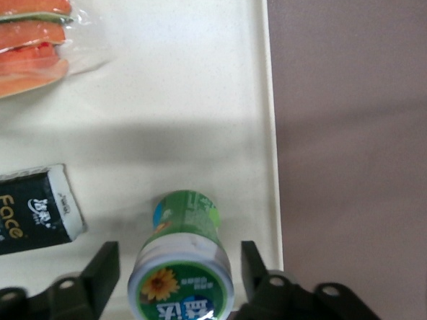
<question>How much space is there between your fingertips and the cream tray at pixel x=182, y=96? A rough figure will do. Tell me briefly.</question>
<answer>I'd put it at 0.10 m.</answer>
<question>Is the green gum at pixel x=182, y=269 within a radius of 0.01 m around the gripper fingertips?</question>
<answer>nope</answer>
